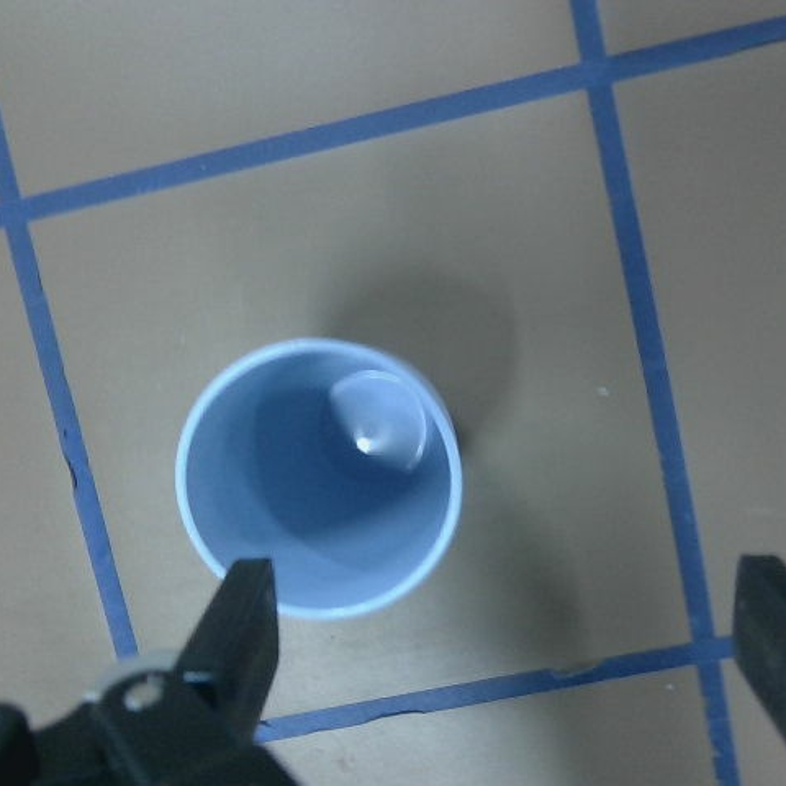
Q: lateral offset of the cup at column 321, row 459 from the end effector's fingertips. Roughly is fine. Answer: Left by 7 cm
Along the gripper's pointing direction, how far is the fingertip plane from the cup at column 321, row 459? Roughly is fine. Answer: 14 cm
